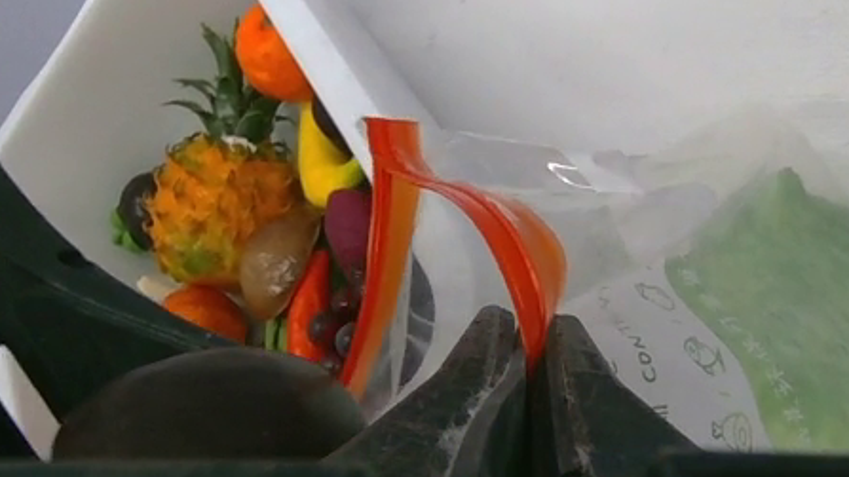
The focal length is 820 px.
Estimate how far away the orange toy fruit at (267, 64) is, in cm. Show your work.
Physical span ~ 6.1 cm
Opposite edges: (241, 19), (289, 101)
Span in the image = sqrt((289 - 241)**2 + (101 - 19)**2) = 95 px
Distance from the camera = focal length * physical span / span in the image = 820 * 6.1 / 95 = 52.7 cm
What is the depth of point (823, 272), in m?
0.358
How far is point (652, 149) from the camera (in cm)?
43.9
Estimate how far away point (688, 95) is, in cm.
43.4
